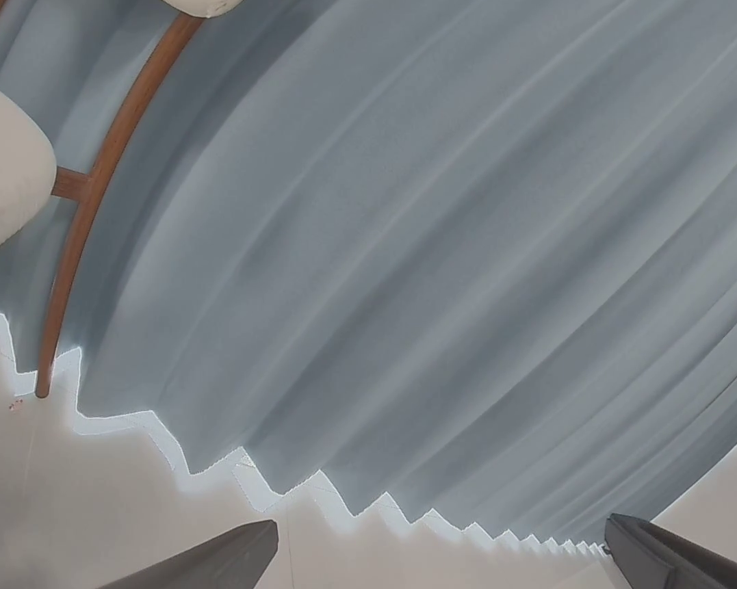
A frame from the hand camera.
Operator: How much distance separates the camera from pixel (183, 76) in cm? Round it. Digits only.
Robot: 38
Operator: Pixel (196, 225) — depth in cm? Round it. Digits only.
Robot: 44
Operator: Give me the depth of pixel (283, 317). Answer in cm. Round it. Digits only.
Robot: 49
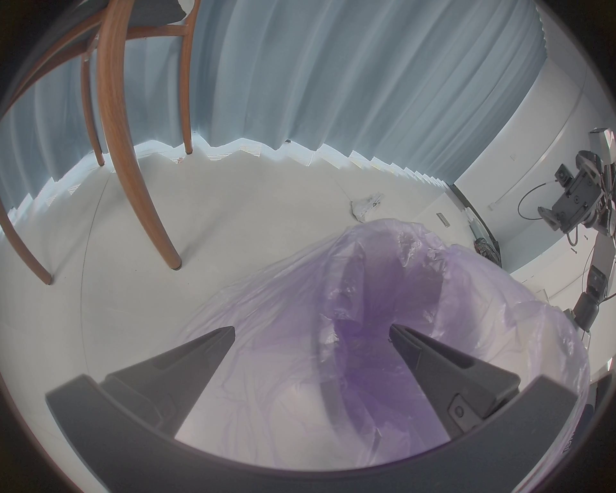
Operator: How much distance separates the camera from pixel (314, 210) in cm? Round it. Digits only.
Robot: 50
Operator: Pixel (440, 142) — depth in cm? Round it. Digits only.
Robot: 90
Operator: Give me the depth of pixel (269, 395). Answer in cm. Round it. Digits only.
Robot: 22
